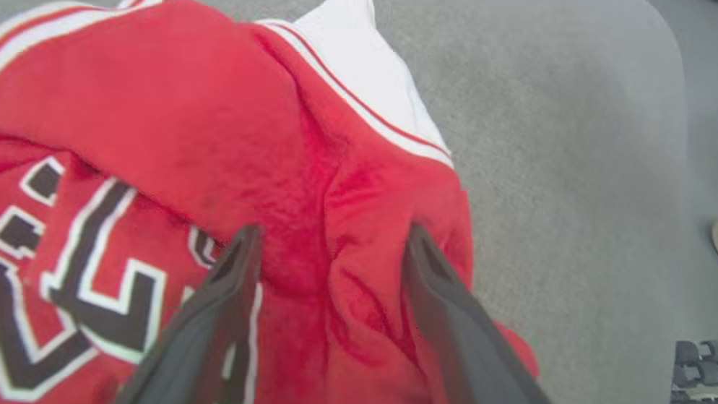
what depth is the bunched red garment at pixel [173, 105] at
I need it in m. -> 0.104 metres, roughly.
How much is the distance from the bunched red garment at pixel [173, 105] to the surface at [546, 136] (m)? -> It's about 0.188 metres.
Guess how far the surface at [546, 136] is from the lens. I need it in m. -> 0.202 metres, roughly.
Estimate the distance between the camera and the surface at [81, 74]. I need it in m. -> 0.104 metres or so.
I want to know how far the surface at [104, 111] is from the camera. I need it in m. -> The surface at [104, 111] sits about 0.101 metres away.
How far away from the viewer does the surface at [108, 196] sit (m)? -> I'd estimate 0.098 metres.
